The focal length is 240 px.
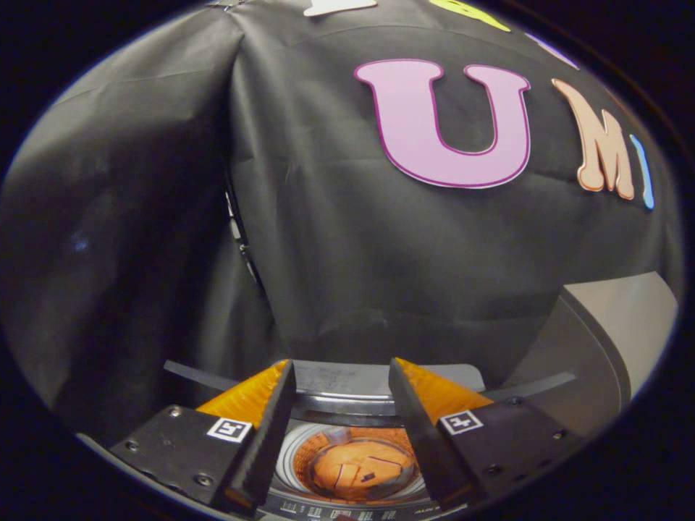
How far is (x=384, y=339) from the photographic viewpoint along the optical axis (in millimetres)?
543

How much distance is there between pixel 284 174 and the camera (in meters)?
0.377

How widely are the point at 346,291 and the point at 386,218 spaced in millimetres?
196

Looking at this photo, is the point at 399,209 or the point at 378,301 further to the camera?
the point at 378,301

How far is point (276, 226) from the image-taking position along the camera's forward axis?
37.8cm

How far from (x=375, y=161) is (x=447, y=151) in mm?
131

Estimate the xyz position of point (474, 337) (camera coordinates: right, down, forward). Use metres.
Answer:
(0.308, 0.210, 0.486)

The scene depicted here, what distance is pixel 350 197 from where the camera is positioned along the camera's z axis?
42.3 cm

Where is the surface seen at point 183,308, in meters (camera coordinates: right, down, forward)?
(-0.243, 0.079, 0.284)

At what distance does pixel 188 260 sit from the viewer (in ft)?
0.971

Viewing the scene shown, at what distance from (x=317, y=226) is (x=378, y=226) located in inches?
4.51

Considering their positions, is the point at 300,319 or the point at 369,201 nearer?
the point at 369,201

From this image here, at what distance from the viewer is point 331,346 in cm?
53.9

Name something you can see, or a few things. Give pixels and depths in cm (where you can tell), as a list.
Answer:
- grey curved panel (605, 341)
- control strip (338, 511)
- washing machine (344, 381)
- black cloth wall (323, 238): 45.4 cm

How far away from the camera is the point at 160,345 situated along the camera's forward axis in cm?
23.0

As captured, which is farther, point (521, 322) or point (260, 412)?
point (521, 322)

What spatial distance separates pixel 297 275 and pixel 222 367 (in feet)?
0.806

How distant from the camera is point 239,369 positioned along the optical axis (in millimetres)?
371
